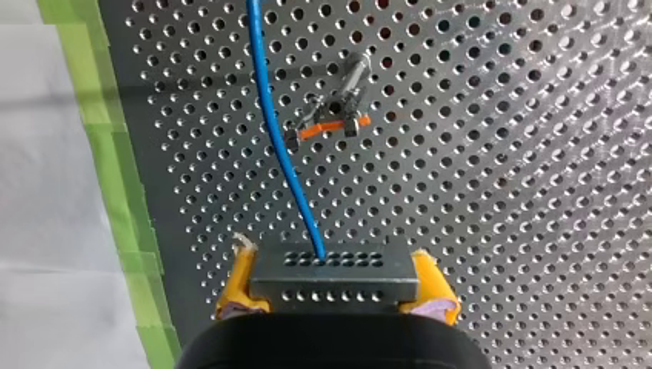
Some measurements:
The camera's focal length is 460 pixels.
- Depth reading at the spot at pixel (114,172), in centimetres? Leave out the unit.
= 40.7
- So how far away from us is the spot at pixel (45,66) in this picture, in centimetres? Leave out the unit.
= 37.0
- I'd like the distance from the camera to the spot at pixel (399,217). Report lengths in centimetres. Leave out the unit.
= 37.4
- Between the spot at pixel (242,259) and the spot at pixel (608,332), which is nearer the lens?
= spot at pixel (242,259)
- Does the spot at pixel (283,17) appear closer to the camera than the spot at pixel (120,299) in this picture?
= yep
